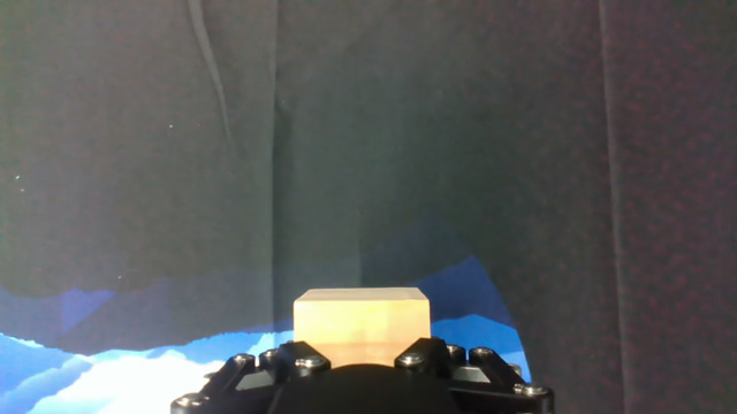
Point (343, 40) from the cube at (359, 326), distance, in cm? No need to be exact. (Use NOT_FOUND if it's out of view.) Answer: 23 centimeters
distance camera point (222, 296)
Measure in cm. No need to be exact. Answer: 33 centimeters
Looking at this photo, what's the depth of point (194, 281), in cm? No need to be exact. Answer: 33 centimeters
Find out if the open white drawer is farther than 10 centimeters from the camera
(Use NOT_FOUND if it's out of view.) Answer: NOT_FOUND
